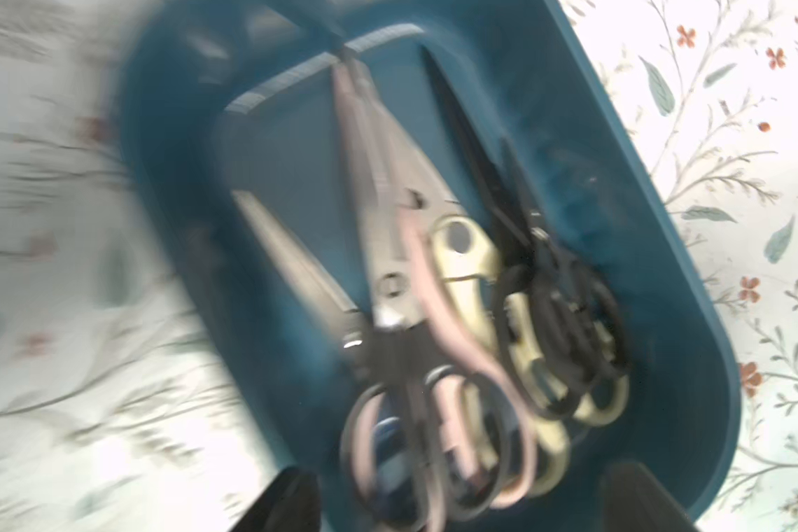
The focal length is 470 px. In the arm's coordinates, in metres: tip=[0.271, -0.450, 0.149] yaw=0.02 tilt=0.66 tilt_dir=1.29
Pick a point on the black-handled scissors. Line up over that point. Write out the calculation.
Black-handled scissors: at (575, 308)
Where the gripper would land: (403, 397)
Error right in the image ≈ 0.079 m
Error up in the image ≈ 0.031 m
Image right, in the arm's axes = (cos(yaw), sin(yaw)) = (cos(0.02), sin(0.02)) = (1.000, 0.020)
Image up, in the arm's axes = (-sin(yaw), cos(yaw)) = (-0.020, 1.000)
Move = error right * image right + error up * image up = 0.079 * (1.000, 0.020) + 0.031 * (-0.020, 1.000) = (0.078, 0.033) m
Goal = tip + move = (0.271, -0.450) + (0.078, 0.033) = (0.349, -0.417) m
Length of the move = sqrt(0.078^2 + 0.033^2) = 0.085 m
Already lined up (within 0.02 m)? 0.085 >= 0.02, so no
